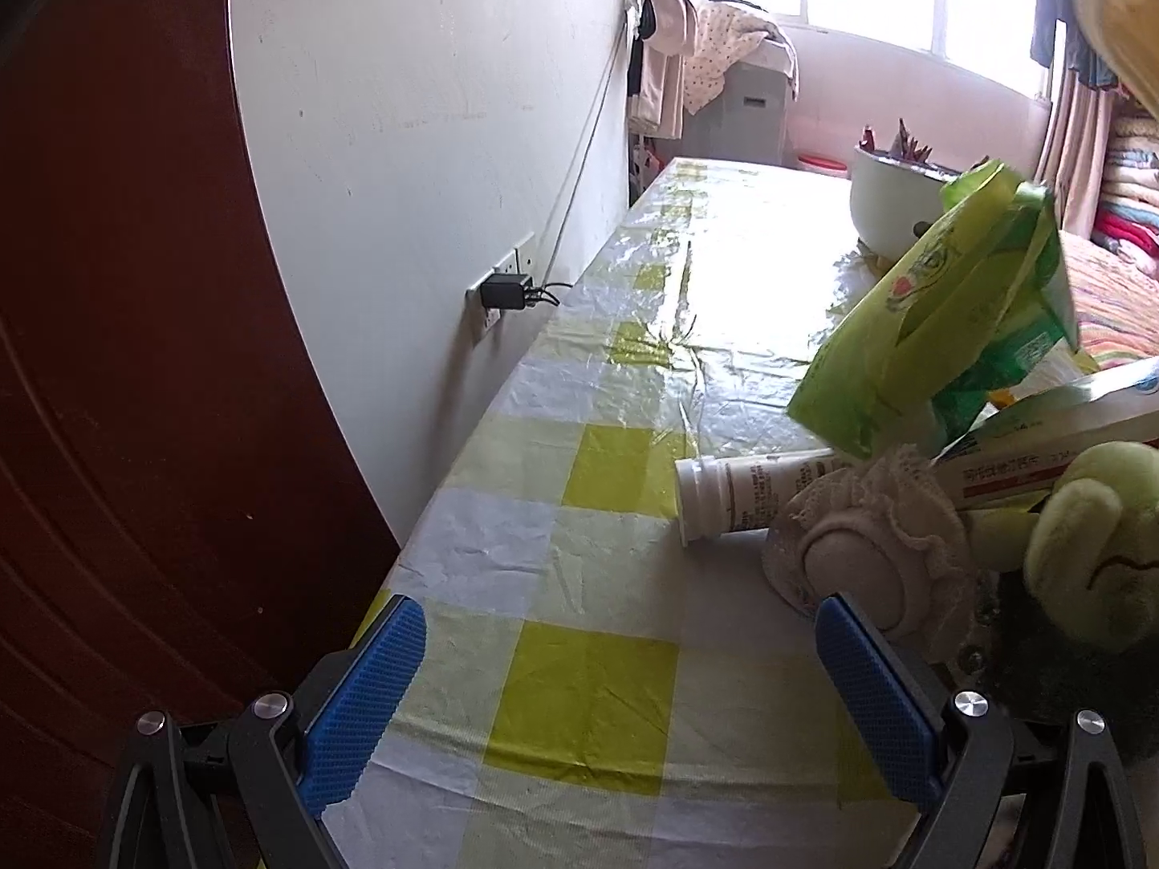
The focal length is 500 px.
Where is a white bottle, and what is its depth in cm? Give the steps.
Position in the image: (744, 496)
Opposite edges: (753, 456), (760, 528)
Apparent size = sqrt((760 - 753)^2 + (528 - 456)^2) = 72 px
Actual size: about 2.7 cm
Depth = focal length * actual size / apparent size = 500 * 2.7 / 72 = 18.8 cm
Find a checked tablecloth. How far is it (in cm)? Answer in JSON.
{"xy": [583, 664], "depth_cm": 15.9}
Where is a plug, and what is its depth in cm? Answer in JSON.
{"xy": [506, 291], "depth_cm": 64.7}
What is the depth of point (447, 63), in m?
0.421
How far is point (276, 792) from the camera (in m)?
0.045
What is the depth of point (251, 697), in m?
0.182
